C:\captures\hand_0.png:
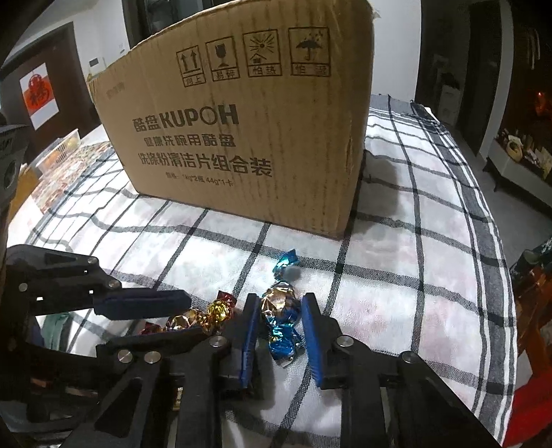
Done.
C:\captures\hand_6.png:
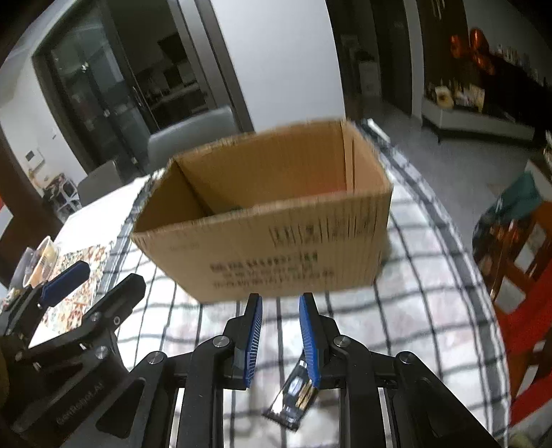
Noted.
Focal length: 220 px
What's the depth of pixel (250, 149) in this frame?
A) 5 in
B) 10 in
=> B)
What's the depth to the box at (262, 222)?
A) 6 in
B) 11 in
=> A)
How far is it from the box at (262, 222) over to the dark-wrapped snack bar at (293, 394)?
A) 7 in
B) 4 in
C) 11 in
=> A)
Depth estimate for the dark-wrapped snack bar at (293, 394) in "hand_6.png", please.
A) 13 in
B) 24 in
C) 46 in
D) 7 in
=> D)
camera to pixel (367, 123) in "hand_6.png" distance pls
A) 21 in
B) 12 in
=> A)
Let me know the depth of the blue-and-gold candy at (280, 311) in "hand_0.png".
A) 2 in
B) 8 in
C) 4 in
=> C)
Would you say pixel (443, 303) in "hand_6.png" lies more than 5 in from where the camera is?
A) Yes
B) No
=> A)
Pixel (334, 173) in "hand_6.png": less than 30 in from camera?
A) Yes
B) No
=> A)
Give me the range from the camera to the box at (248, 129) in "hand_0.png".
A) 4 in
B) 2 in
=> A)
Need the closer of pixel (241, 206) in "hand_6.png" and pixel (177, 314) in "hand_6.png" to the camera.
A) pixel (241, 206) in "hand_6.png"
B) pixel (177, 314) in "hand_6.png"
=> B)
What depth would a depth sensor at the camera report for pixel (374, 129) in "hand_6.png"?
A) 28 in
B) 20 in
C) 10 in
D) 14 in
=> B)
